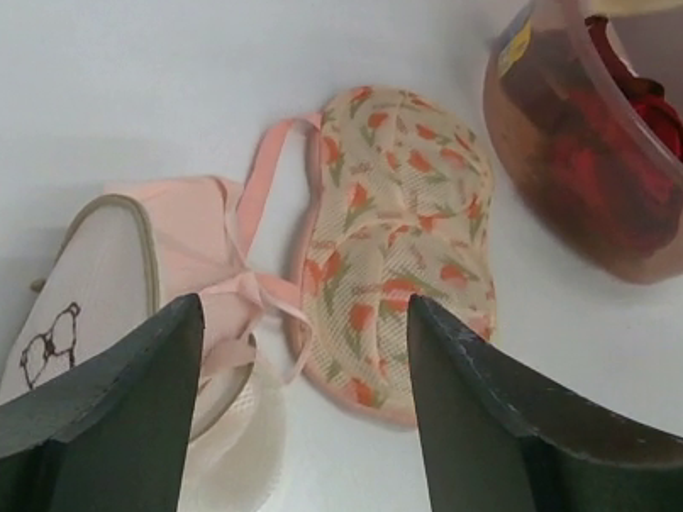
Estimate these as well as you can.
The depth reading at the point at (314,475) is 45.7 cm.
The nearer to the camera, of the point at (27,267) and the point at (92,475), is the point at (92,475).
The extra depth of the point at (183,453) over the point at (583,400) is 4.1 cm.
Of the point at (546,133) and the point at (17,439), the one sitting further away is the point at (546,133).
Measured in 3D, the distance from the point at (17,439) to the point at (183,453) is 6.4 cm.
